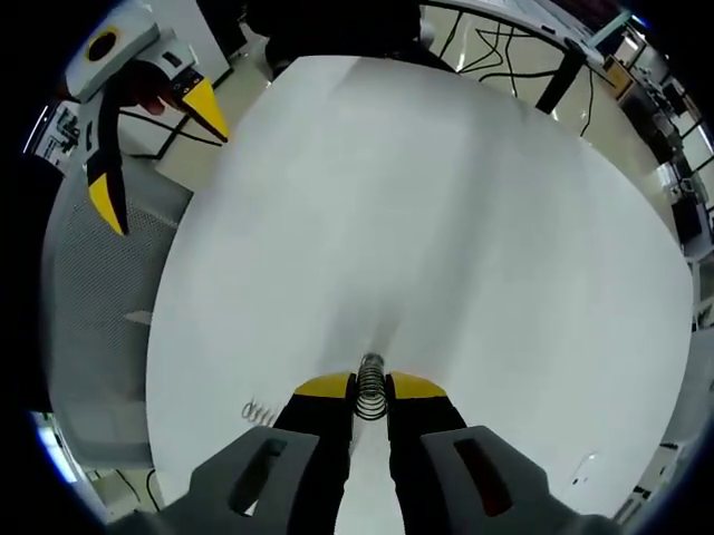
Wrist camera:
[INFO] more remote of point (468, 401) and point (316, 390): point (468, 401)
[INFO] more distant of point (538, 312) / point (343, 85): point (343, 85)
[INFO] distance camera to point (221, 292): 18.6 centimeters
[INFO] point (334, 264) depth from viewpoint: 18.5 centimeters
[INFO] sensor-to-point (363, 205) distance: 19.4 centimeters
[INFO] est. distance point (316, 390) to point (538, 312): 19.4 centimeters
